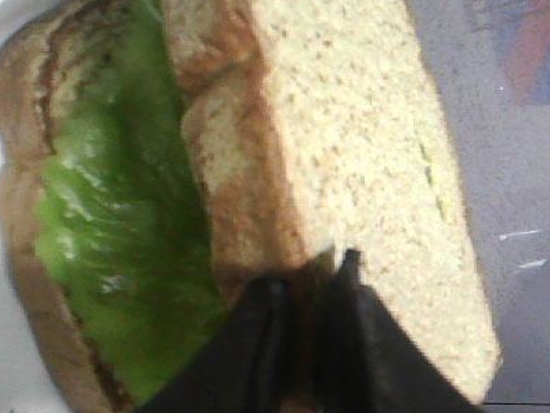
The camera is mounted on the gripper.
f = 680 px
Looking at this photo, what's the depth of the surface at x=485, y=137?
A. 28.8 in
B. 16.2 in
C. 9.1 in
B. 16.2 in
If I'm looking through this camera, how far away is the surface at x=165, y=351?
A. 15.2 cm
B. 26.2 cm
A. 15.2 cm
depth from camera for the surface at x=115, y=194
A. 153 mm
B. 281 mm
A. 153 mm
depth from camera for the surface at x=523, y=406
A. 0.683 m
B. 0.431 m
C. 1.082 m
C. 1.082 m
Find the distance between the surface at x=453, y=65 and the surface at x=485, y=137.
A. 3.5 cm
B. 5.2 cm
B. 5.2 cm
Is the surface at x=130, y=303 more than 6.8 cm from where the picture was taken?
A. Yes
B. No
A. Yes
